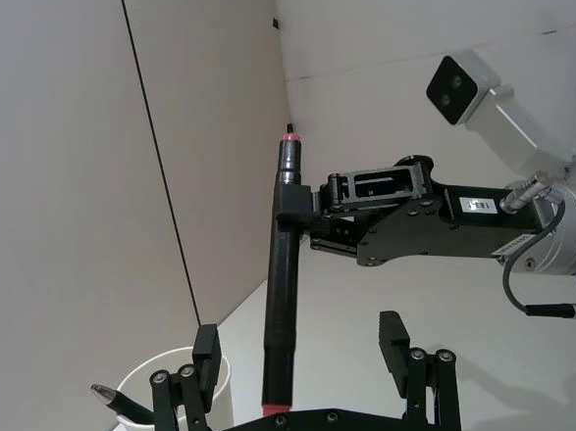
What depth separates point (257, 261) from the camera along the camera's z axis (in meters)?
0.689

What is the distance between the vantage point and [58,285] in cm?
35.9

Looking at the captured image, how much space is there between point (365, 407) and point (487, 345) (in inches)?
6.88

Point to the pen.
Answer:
[283,298]

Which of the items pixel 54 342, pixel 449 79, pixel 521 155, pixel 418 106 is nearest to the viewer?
pixel 521 155

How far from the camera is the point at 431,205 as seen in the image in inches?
7.60

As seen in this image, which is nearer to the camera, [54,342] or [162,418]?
[162,418]

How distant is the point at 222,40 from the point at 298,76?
0.687 feet

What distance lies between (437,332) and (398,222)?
0.335 m

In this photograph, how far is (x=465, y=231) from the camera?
0.217 metres

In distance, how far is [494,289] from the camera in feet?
1.854

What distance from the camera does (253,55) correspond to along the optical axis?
2.197 feet

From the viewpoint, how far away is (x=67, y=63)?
36.6 centimetres

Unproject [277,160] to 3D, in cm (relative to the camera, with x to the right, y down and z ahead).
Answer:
(-2.1, -10.7, 74.7)

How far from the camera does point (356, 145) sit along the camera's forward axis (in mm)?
754

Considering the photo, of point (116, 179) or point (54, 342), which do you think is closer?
point (54, 342)

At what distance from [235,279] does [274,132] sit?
0.291 meters

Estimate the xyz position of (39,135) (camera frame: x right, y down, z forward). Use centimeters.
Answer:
(-22.5, -7.2, 34.3)
